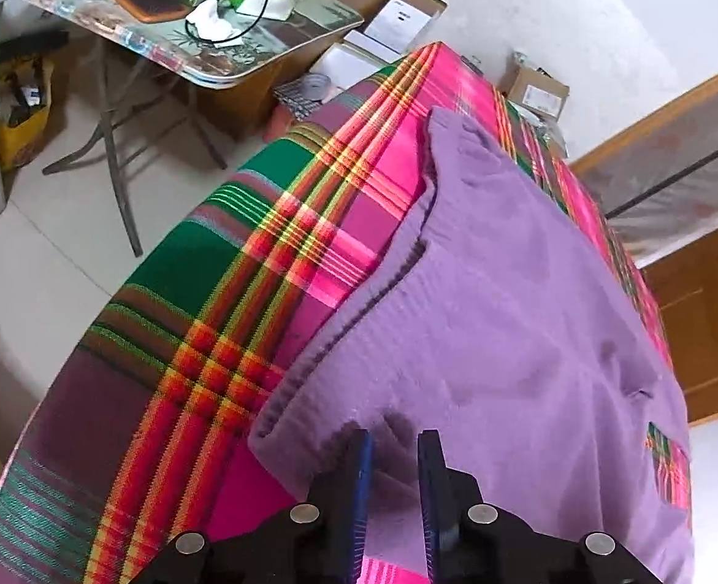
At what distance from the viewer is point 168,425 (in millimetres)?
105

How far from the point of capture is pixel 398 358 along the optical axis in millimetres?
158

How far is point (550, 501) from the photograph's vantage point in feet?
0.562

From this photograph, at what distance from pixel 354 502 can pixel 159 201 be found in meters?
1.024

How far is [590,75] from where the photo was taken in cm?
106.0

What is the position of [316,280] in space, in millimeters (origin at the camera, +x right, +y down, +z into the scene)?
(-19, -5, 165)

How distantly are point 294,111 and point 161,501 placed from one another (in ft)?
3.608

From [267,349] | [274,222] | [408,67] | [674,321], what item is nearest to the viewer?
[267,349]

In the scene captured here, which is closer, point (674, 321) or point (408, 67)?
point (408, 67)

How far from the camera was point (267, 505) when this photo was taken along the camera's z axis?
10.9cm

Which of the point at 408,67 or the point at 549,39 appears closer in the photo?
the point at 408,67

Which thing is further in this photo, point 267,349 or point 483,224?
point 483,224

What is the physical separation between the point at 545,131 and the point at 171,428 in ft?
4.424

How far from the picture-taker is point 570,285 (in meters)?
0.303

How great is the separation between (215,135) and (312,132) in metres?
1.069

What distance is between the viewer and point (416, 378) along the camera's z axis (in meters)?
0.161

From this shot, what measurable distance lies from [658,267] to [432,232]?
79.87 inches

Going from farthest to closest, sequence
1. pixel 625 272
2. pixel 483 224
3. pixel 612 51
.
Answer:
pixel 612 51 → pixel 625 272 → pixel 483 224

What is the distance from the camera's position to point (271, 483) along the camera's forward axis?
0.114 metres

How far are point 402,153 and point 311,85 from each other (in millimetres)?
1007

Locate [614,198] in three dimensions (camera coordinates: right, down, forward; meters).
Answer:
(1.275, -0.527, 1.595)

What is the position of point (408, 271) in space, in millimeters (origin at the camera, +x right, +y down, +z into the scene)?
(24, -10, 182)

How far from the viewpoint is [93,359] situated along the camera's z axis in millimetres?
102
